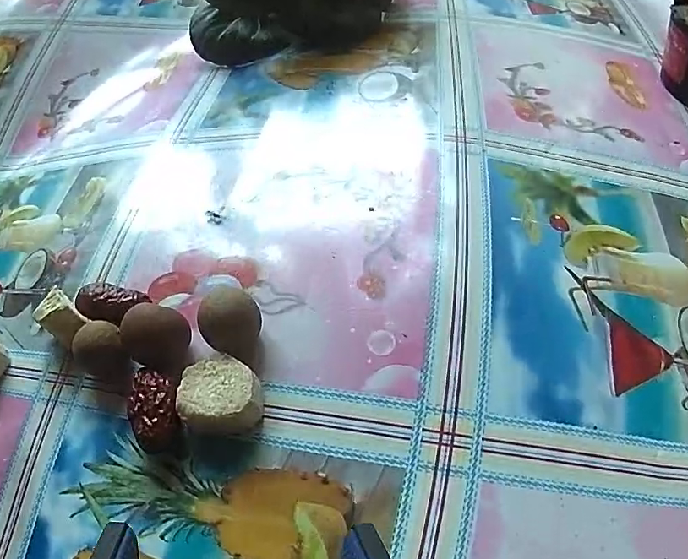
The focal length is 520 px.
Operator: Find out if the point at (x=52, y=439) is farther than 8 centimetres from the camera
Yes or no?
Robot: yes
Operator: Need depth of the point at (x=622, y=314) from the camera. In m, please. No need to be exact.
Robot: 0.18 metres
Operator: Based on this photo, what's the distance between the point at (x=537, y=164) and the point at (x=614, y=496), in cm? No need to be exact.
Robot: 15 centimetres
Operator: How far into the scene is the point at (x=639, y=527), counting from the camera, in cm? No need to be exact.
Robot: 13 centimetres
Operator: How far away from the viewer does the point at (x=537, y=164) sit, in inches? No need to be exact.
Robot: 9 inches
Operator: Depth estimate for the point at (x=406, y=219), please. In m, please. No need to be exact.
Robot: 0.22 metres
